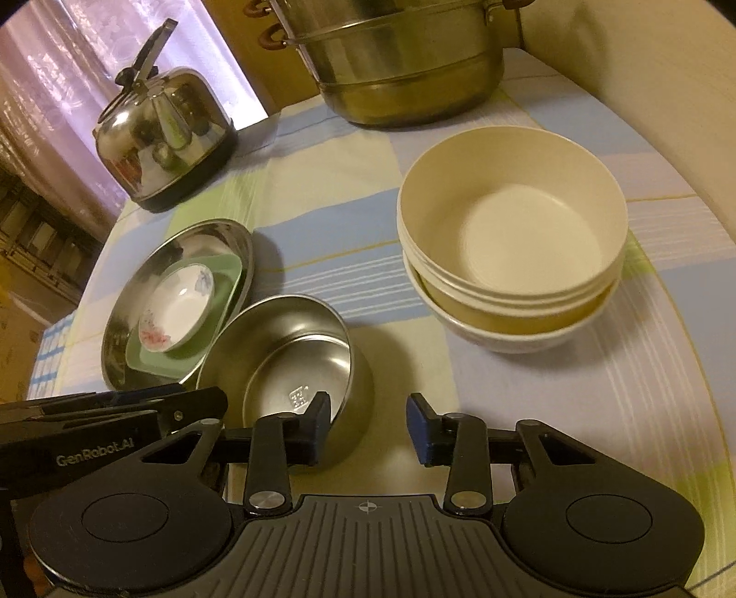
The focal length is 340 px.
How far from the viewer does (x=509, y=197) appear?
201mm

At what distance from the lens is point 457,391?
0.202 meters

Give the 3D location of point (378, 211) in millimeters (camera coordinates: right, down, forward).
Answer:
(14, -99, 307)

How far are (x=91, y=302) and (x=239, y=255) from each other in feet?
1.134

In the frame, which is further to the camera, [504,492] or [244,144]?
[244,144]

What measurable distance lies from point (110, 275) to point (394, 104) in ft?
1.621

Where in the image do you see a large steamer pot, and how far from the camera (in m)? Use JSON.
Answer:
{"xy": [405, 69], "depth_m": 0.292}

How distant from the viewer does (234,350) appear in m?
0.235

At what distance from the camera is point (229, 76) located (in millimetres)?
480

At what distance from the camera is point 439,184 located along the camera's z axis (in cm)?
18.5

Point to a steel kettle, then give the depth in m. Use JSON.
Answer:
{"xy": [161, 138], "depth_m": 0.388}

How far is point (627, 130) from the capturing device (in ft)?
0.867

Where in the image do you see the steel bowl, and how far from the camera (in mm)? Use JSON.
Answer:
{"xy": [295, 350], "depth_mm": 251}

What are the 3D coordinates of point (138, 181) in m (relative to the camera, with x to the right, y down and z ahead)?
(-0.363, -0.221, 0.436)

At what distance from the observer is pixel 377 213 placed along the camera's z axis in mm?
307

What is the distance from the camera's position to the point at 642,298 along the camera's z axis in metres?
0.184

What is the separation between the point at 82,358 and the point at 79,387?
1.94 inches

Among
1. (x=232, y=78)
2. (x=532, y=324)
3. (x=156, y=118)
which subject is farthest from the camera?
(x=232, y=78)

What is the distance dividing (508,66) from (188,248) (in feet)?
1.761

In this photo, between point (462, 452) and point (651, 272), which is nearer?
point (462, 452)
